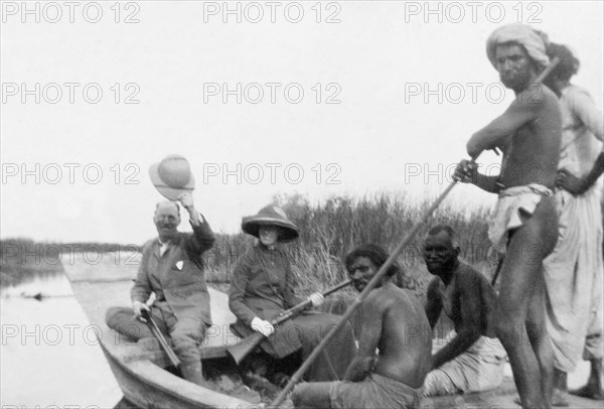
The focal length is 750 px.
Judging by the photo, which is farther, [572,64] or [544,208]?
[572,64]

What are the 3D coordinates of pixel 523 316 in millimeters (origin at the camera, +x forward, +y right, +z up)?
(3598, 1063, -537)

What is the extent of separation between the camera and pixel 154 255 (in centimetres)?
532

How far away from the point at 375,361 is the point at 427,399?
0.96 meters

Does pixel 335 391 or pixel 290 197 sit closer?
pixel 335 391

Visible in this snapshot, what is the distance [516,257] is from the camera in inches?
142

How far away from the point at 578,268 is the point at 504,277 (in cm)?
98

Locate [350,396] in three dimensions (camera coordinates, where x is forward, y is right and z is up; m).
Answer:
(3.40, 0.22, -0.87)

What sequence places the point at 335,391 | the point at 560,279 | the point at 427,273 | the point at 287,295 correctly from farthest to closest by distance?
1. the point at 427,273
2. the point at 287,295
3. the point at 560,279
4. the point at 335,391

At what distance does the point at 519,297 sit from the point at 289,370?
1.98 m

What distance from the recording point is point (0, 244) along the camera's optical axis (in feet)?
33.4

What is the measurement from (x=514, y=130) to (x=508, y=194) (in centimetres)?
33

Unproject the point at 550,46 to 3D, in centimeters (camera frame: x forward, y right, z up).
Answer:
(433, 143, 91)

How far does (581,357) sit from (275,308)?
1962mm

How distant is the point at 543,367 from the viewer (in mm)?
3686

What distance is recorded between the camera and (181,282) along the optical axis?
17.0ft

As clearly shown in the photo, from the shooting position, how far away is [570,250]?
4.39 metres

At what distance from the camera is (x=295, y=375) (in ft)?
11.6

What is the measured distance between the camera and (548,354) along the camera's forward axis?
3711 millimetres

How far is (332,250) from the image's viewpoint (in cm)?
977

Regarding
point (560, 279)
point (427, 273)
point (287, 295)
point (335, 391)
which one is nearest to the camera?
point (335, 391)

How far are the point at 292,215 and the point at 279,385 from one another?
5246 mm
